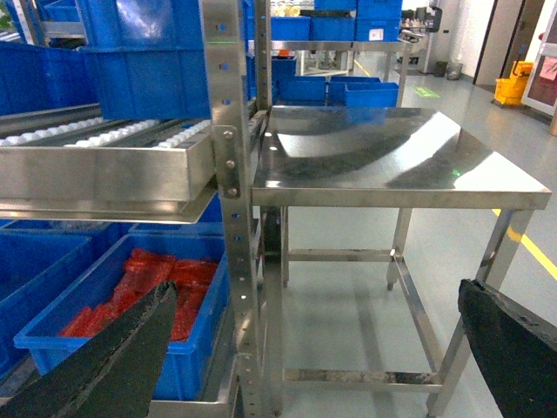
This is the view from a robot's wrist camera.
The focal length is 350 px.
I want to know how far the surface at <71, 269> is from the camera. Round it.
Around 0.99 m.
I want to know how far the surface at <241, 178> is from the camera. Round it.
Around 0.58 m.
I want to know how far the steel table near <383, 160> is from the camera. Round it.
Around 0.76 m.
I want to know how far the surface at <279, 168> is from the camera. Round it.
Around 0.71 m.
I want to know how far the surface at <55, 109> is from the camera. Round it.
Around 0.86 m.
I want to know how far the surface at <235, 240> is from the camera. Round it.
Around 0.65 m.
is the surface at <17, 183> behind the surface at <145, 331> depth-wise
Yes.
